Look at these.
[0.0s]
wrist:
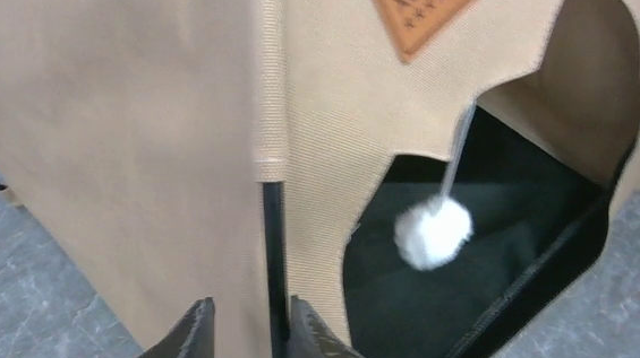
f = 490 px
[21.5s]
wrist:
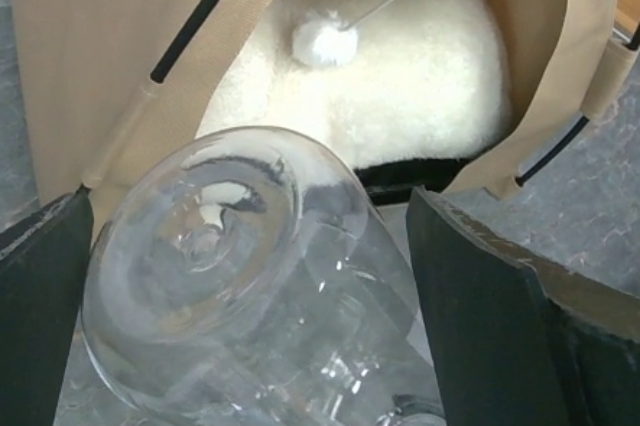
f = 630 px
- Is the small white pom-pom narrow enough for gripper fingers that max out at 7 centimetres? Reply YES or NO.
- YES
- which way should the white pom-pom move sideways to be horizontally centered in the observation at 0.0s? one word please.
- left
